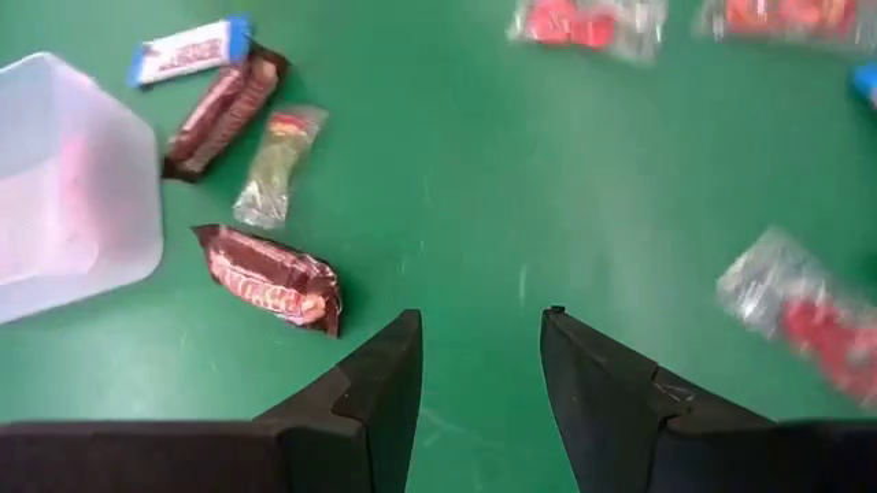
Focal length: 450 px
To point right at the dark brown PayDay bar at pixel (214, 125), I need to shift 14.1 cm left and 3.7 cm up.
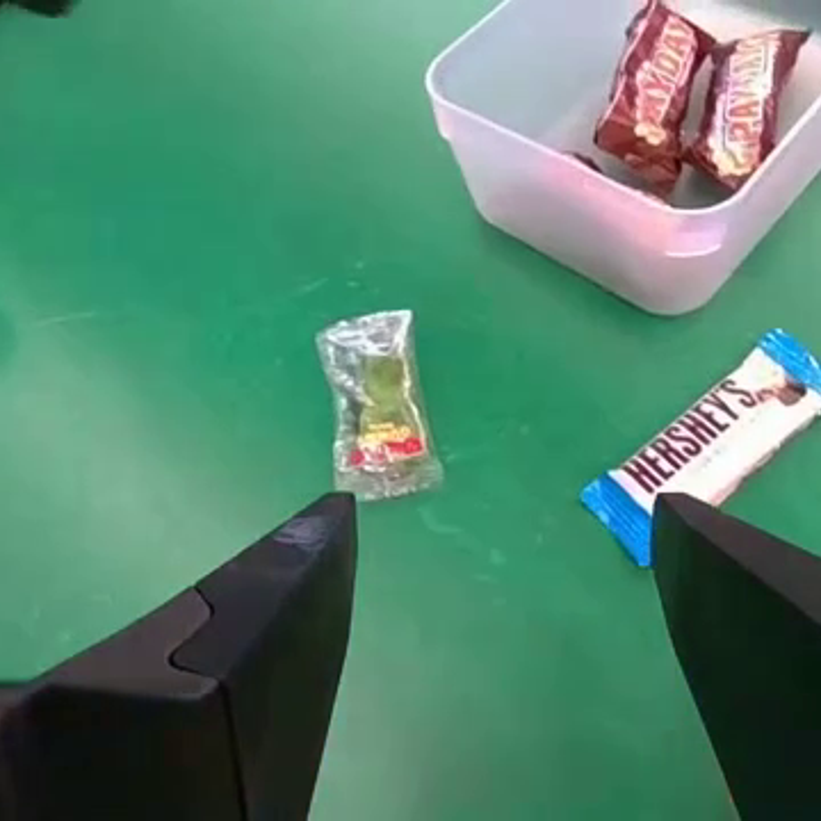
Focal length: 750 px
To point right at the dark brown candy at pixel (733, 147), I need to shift 9.6 cm right and 4.9 cm up.
